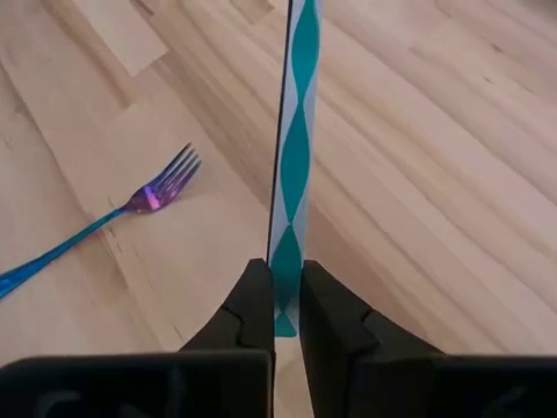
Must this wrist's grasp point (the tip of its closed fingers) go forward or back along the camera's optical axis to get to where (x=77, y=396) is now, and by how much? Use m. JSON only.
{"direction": "back", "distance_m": 0.075}

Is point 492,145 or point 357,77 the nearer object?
point 492,145

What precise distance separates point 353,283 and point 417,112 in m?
0.141

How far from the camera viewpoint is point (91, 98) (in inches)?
13.15

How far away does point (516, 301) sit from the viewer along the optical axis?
239 mm

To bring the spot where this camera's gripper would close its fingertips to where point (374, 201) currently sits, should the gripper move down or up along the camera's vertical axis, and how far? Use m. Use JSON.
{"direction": "up", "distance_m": 0.025}

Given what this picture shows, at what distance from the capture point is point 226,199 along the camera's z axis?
28.3 cm

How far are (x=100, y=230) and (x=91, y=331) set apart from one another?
75mm

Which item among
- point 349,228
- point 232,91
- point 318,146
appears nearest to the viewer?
point 349,228

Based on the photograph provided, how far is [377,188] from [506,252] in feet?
0.297

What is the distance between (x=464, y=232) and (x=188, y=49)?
0.903 ft

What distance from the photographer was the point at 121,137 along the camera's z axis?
314 millimetres

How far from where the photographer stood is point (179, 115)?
0.315 meters

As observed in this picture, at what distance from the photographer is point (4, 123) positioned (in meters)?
0.336

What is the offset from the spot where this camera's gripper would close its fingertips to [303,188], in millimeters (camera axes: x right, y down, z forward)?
(3, -25, -10)

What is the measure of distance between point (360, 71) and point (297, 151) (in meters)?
0.243

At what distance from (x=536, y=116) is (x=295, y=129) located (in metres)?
0.264

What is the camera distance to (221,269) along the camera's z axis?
0.264 metres

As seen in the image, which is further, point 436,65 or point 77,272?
point 436,65

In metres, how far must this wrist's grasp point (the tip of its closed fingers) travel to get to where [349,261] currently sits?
0.155

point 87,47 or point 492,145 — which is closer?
point 492,145

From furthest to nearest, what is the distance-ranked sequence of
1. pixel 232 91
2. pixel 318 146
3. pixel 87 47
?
1. pixel 87 47
2. pixel 232 91
3. pixel 318 146

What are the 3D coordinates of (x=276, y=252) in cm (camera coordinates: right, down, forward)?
(-0.1, 1.2, 10.0)

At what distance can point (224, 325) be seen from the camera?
0.067m

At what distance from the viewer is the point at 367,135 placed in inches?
11.43

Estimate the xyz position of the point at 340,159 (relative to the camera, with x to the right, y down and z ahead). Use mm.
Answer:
(46, -37, 285)

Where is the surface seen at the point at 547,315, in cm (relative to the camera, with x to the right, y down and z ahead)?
(16.2, 6.4, 23.4)
